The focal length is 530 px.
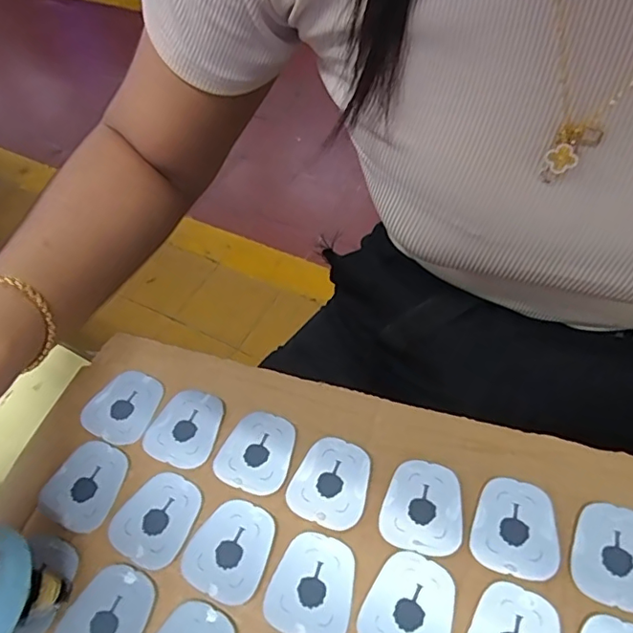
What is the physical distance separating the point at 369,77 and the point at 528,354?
0.728ft

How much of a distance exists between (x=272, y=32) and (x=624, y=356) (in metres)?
0.292

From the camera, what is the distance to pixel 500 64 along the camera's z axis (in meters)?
0.210

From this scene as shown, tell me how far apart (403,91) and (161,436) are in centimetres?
19.5

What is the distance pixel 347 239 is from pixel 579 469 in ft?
3.957

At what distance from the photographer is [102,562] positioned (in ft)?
0.745

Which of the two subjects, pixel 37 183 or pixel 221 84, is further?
pixel 37 183

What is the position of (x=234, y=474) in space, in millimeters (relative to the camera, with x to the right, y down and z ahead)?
(-38, 73, 247)

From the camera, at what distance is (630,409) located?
0.356m

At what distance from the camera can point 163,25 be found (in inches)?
10.60

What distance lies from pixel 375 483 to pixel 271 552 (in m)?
0.054

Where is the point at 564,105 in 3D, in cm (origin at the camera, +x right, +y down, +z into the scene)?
(9.6, -8.1, 20.6)

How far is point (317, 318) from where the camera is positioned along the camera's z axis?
1.768 ft

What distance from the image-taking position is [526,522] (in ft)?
0.735

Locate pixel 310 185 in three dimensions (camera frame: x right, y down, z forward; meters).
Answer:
(-0.018, -0.373, 1.518)

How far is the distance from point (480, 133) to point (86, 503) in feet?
0.787

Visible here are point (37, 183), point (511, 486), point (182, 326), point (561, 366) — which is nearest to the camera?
point (511, 486)

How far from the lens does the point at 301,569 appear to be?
0.220 m

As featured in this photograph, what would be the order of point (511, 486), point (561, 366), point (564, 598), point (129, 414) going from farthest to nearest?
point (561, 366)
point (129, 414)
point (511, 486)
point (564, 598)

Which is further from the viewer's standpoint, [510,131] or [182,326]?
[182,326]

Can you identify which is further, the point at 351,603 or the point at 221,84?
the point at 221,84

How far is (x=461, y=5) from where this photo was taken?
20.2cm

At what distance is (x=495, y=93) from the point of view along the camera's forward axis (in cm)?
21.7
